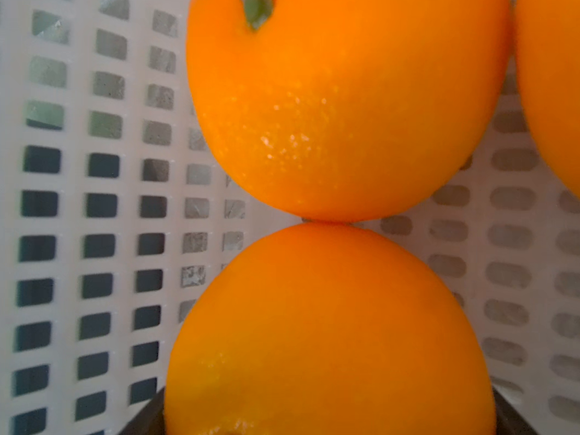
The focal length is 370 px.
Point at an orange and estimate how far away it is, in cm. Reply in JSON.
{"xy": [324, 342], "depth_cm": 6.1}
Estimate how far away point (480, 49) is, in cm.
6.8
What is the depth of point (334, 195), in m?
0.076
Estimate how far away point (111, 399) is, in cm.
10.8
